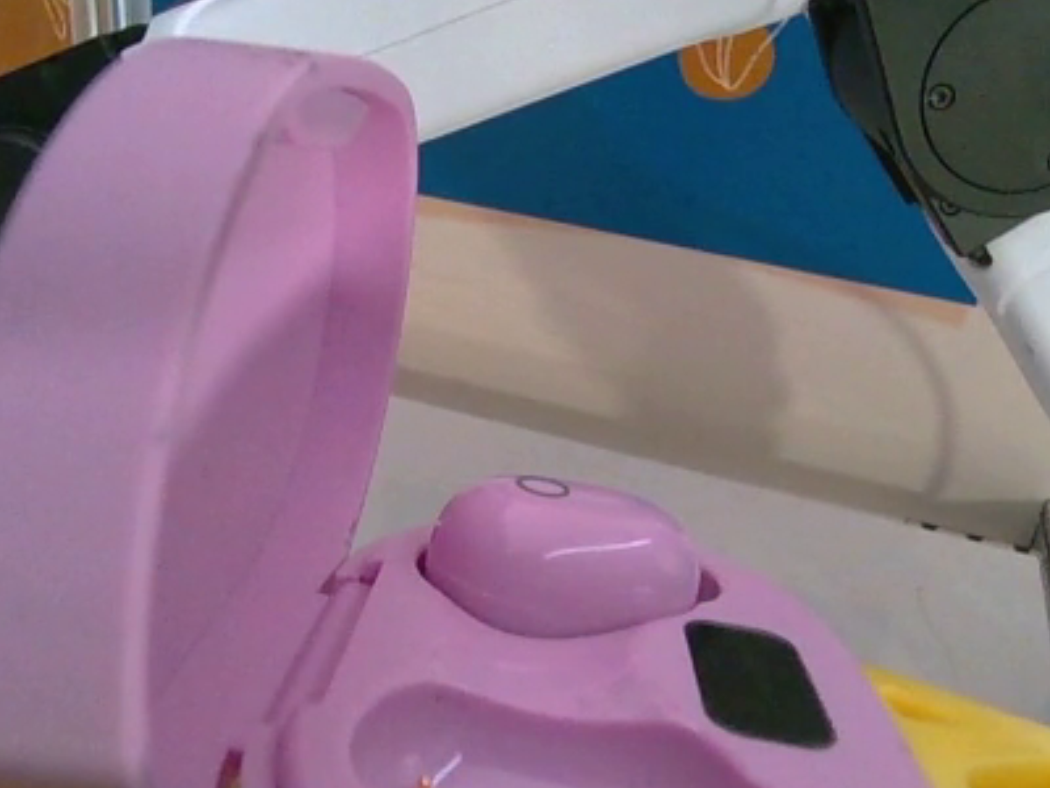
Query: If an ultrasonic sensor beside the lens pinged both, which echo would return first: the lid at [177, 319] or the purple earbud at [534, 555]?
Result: the lid
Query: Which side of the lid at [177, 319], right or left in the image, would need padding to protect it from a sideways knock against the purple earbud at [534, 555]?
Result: right
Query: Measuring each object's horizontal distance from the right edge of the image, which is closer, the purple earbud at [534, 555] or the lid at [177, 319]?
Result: the purple earbud
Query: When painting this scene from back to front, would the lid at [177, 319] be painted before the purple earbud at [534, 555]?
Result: no
